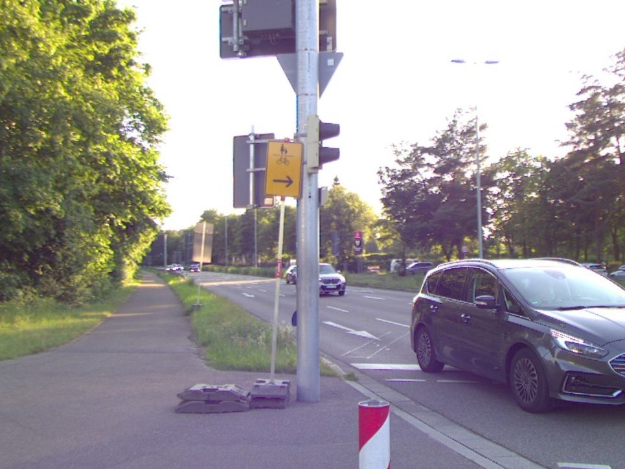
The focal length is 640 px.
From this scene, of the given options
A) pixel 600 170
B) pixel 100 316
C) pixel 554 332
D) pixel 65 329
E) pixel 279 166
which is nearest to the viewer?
pixel 554 332

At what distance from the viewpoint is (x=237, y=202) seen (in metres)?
7.74

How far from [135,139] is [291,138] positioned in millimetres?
22999

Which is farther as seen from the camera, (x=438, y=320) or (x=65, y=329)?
(x=65, y=329)

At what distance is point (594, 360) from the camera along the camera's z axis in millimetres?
6191

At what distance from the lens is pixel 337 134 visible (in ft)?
24.7

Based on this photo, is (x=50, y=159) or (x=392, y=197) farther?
(x=392, y=197)

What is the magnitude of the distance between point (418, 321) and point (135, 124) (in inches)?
845

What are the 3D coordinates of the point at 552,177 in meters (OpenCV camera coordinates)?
(26.82, -6.11, 71.50)

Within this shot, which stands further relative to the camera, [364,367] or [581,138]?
[581,138]

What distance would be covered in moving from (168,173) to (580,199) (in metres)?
43.0

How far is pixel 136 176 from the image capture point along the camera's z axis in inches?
1032

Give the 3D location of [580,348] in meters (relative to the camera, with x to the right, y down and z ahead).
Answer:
(2.69, 1.10, 6.35)

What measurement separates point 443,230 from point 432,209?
4903 millimetres

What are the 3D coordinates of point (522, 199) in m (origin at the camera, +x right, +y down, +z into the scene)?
(24.31, -3.91, 74.15)

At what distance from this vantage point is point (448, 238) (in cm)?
5339

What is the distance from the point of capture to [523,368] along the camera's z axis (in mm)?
6950

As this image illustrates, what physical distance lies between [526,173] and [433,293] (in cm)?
7231

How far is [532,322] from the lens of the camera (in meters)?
6.83

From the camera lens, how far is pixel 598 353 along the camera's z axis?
246 inches

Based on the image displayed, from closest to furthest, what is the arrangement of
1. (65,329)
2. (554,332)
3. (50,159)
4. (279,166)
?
(554,332) → (279,166) → (65,329) → (50,159)

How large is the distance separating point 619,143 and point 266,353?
56.7 metres

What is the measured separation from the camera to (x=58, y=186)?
1971cm
